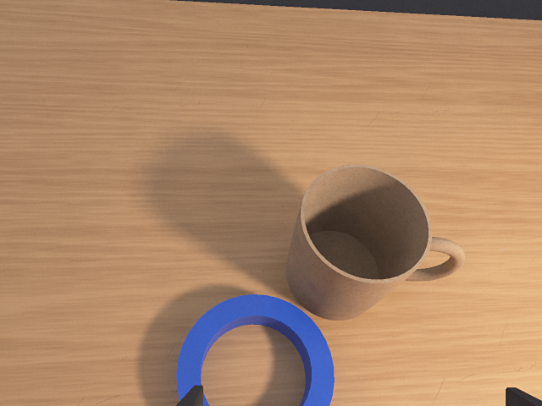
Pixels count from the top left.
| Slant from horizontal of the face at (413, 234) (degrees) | 88° |
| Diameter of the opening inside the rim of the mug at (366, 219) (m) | 0.083m |
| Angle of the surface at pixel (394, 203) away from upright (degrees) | 2° |
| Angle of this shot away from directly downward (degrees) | 31° |
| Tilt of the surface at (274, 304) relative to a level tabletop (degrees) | 0° |
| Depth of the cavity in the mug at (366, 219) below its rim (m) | 0.091m |
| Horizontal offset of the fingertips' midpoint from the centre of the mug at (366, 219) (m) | 0.132m |
